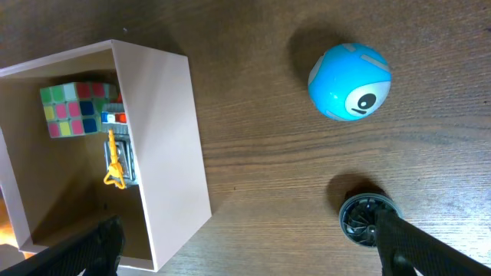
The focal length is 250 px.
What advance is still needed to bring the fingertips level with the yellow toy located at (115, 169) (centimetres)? 12.3cm
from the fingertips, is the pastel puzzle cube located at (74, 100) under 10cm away No
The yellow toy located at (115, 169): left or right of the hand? Left
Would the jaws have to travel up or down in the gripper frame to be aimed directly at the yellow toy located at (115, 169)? Down
